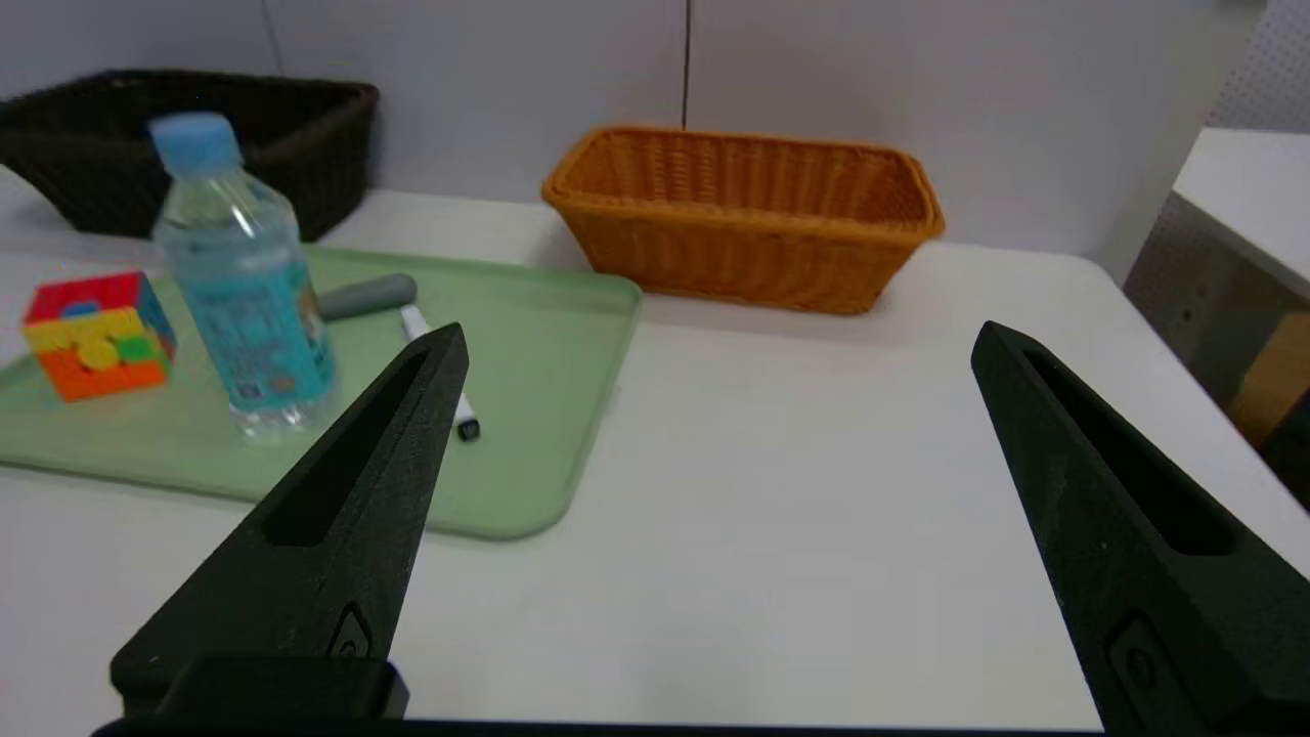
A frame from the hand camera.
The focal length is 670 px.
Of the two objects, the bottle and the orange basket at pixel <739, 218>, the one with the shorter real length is the bottle.
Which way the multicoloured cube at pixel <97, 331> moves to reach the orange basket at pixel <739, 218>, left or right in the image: right.
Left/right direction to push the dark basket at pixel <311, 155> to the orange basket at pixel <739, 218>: right.
